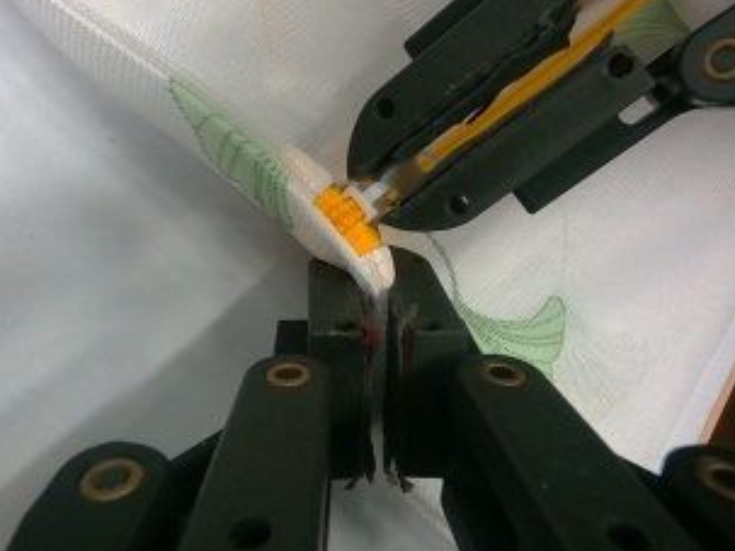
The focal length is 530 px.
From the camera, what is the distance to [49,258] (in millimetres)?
99

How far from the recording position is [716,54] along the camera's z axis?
8.5 centimetres

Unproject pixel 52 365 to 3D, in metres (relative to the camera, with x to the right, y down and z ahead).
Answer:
(-0.059, 0.017, 0.094)

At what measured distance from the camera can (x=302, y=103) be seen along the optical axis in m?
0.136

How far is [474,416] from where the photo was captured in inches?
2.53

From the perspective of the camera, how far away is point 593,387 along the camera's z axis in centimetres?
15.4

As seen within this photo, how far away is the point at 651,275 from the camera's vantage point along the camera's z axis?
0.170m

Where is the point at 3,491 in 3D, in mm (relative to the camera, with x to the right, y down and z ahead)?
(-63, 37, 85)

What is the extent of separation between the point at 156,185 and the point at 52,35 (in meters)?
0.034

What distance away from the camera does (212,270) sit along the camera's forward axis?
113 millimetres

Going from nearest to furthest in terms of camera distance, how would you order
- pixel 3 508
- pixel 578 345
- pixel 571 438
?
1. pixel 571 438
2. pixel 3 508
3. pixel 578 345

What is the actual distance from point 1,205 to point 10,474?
52mm

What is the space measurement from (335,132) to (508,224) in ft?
0.182

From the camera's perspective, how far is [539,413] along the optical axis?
0.209 ft

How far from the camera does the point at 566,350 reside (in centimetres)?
15.4

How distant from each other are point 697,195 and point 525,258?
0.232ft

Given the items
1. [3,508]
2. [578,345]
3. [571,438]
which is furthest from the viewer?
[578,345]

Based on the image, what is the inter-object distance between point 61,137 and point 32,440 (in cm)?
6.2

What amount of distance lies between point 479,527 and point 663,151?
154 millimetres

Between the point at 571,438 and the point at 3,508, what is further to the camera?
the point at 3,508

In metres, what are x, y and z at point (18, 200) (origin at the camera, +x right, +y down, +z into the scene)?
(-0.071, -0.015, 0.100)

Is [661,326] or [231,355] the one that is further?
[661,326]

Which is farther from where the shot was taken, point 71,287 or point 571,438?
point 71,287
